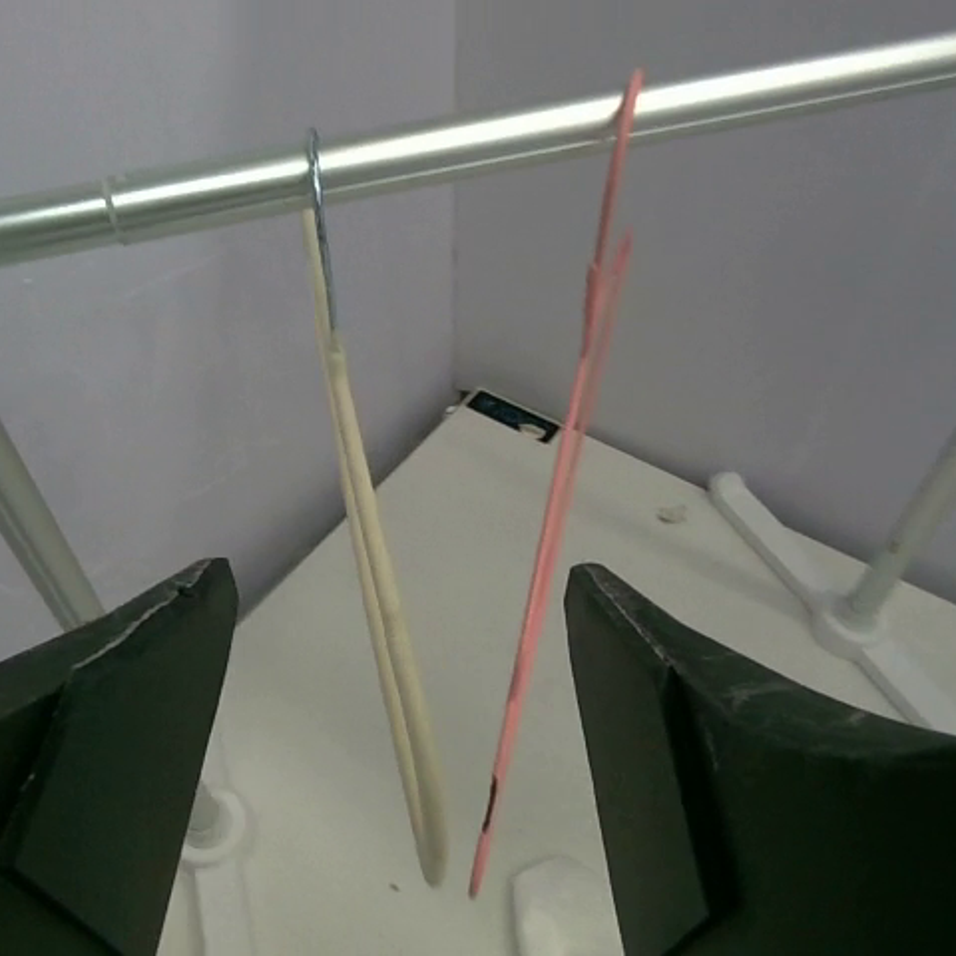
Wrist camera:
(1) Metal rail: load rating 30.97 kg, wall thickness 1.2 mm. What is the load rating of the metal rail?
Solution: 30.97 kg
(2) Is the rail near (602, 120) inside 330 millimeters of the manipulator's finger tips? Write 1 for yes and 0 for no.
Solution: 1
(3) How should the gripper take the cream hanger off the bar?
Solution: Grip its body gently, then lift it so the metal hook clears the bar before pulling it away.
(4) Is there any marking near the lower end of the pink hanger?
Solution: Yes, there is a small dark patch near its lower end.
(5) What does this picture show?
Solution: Two hangers, one cream and one pink, hang from a shiny metal rail above a white surface, with dark gripper jaws on either side.
